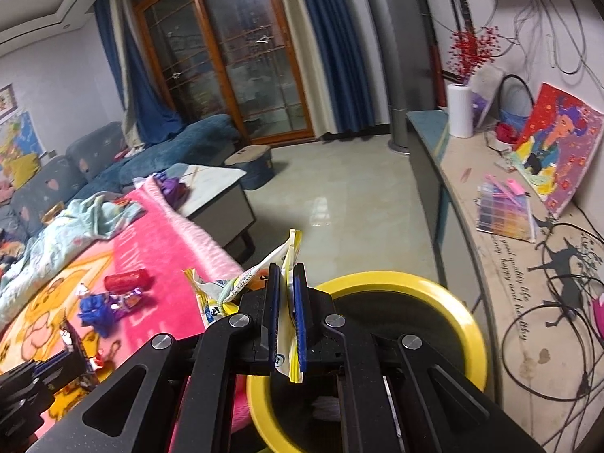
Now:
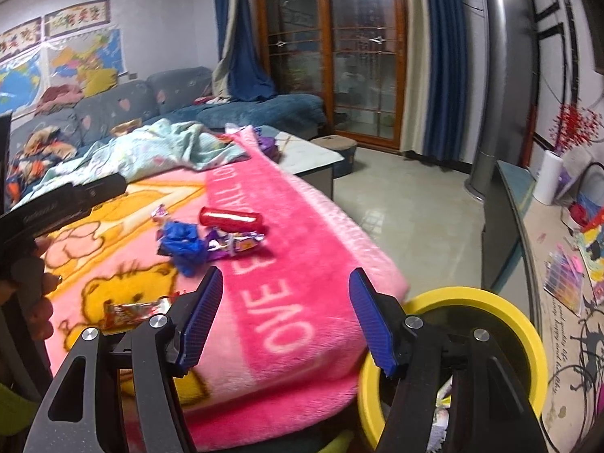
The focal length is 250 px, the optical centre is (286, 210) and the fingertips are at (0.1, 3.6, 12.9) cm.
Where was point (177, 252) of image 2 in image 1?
[89, 321]
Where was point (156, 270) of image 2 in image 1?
[87, 338]
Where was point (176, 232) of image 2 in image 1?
[86, 305]
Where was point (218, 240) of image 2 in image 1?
[116, 303]
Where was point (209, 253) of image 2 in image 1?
[114, 314]
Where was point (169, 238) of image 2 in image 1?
[83, 311]
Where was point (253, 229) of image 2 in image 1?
[140, 284]
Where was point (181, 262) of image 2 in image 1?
[97, 327]
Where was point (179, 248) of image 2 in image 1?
[89, 317]
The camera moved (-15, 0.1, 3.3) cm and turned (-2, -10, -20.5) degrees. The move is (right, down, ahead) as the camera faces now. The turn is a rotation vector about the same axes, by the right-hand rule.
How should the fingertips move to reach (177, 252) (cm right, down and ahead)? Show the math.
In image 1: (89, 321)
Lens distortion: too large to triangulate
Depth ≈ 27.4 cm
Right of the camera ≈ -13.0 cm
Down from the camera ≈ 5.0 cm
Offset = (right, down, depth) - fingertips = (-13.0, 5.0, 27.4) - (0.1, 3.6, 12.9) = (-13.1, 1.4, 14.5) cm
Between the fingers? no
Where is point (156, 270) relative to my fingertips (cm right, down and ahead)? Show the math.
In image 1: (87, 338)
Lens distortion: too large to triangulate
Depth ≈ 29.4 cm
Right of the camera ≈ -17.3 cm
Down from the camera ≈ 7.9 cm
Offset = (right, down, depth) - fingertips = (-17.3, 7.9, 29.4) - (0.1, 3.6, 12.9) = (-17.4, 4.3, 16.5) cm
Between the fingers? no
